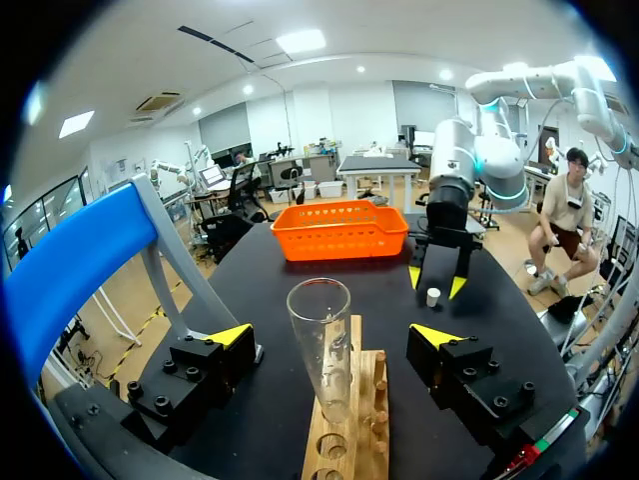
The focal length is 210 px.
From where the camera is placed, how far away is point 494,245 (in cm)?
177.5

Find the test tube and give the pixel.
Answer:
(321, 341)

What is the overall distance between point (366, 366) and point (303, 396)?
0.286 feet

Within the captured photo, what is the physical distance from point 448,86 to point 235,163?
6140 millimetres

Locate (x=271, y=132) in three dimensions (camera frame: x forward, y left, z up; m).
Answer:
(4.582, 1.465, 2.949)

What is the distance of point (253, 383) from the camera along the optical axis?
0.227 metres

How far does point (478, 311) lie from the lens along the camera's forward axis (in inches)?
11.04

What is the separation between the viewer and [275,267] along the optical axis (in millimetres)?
469

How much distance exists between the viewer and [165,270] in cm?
207.9

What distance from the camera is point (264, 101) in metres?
4.191

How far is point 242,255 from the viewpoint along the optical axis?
53.3 centimetres

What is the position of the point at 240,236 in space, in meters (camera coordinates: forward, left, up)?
(1.543, 0.694, 0.106)

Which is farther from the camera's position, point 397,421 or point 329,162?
point 329,162

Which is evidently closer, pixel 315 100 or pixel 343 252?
pixel 343 252

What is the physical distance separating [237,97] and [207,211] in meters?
3.703

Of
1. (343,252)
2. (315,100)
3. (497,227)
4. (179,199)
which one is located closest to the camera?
(343,252)

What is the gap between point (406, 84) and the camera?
12.273 ft

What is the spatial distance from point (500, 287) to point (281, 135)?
542.2 cm
